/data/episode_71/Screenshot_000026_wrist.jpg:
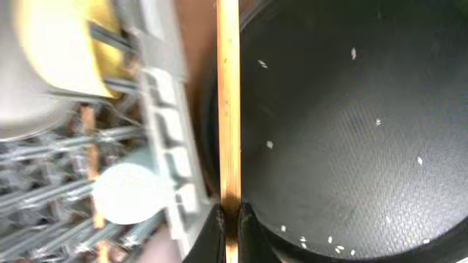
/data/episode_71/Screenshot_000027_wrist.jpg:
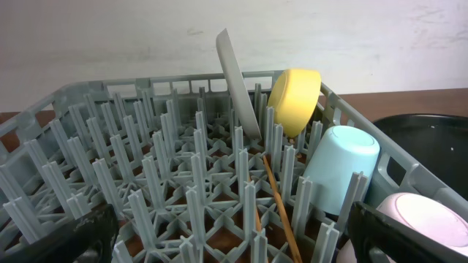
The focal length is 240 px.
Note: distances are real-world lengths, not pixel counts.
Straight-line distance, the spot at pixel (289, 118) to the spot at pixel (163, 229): 9.2 inches.
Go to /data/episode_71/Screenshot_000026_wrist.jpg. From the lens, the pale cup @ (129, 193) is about 8.0 inches away.
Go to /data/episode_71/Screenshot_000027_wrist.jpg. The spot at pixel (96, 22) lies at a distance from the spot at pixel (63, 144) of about 12.0 inches.
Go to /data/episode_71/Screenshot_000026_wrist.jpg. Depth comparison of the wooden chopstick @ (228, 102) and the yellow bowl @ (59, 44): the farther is the yellow bowl.
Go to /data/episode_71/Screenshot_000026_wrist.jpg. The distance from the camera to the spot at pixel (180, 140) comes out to 9.5 inches.
